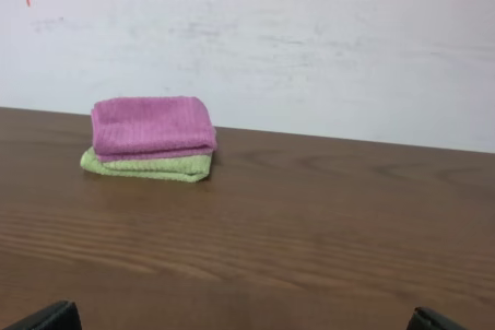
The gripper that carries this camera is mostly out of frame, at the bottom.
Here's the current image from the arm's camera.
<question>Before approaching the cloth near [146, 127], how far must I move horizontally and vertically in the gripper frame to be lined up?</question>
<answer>left: 0.124 metres; down: 0.052 metres</answer>
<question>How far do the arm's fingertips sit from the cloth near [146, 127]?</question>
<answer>0.413 metres</answer>
